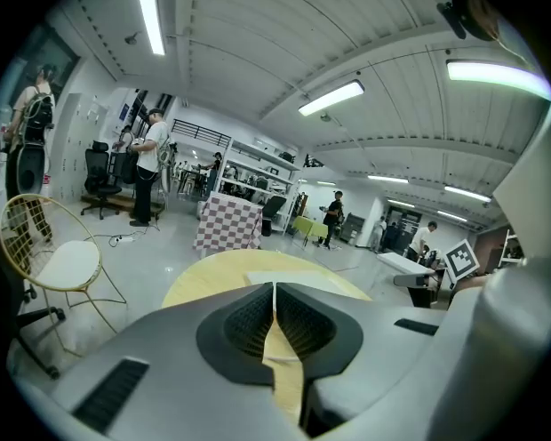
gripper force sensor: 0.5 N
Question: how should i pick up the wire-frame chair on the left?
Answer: grip it firmly by its metal frame and lift it slowly so the thin legs don't catch on anything.

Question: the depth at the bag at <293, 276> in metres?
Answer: 0.38m

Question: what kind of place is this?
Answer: it's a busy indoor workspace with a shiny pale floor, shelves and several people around.

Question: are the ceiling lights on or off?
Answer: switched on

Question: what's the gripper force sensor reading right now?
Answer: the gripper force sensor reads 0.5 N.

